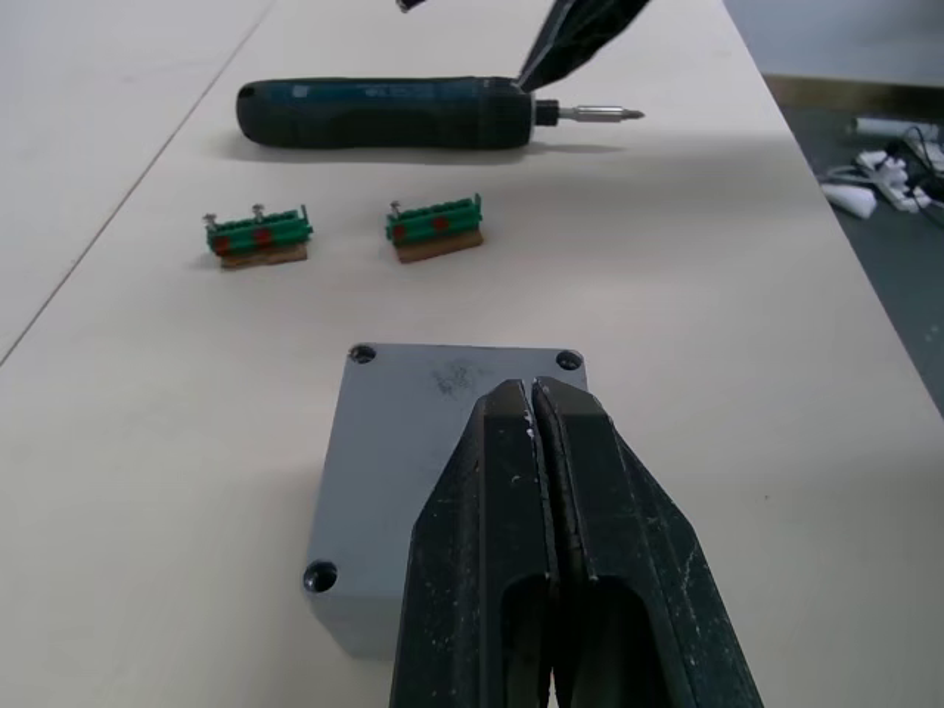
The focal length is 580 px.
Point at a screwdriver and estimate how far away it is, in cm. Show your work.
Location: (463, 111)
Edge pixels: (439, 78), (439, 146)
Size in the image = 146 - 78 = 68 px
Actual size ≈ 3.7 cm
Distance = focal length × actual size / size in the image = 580 × 3.7 / 68 = 31.6 cm
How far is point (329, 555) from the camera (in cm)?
13.6
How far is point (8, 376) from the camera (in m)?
0.239
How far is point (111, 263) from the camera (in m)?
0.284
